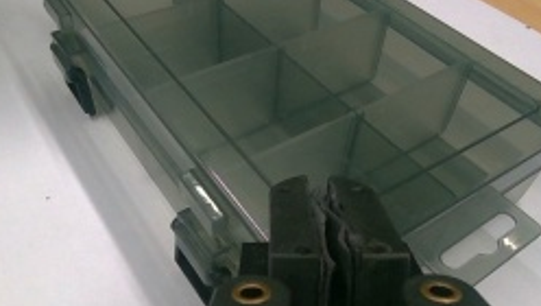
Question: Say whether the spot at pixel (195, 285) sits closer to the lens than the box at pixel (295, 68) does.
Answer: yes

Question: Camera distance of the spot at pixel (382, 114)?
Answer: about 6.9 in

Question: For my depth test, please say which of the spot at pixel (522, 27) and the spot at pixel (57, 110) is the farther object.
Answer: the spot at pixel (522, 27)

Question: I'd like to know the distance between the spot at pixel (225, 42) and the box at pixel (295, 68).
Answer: about 2.3 in

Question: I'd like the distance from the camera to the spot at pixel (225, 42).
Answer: about 9.2 in

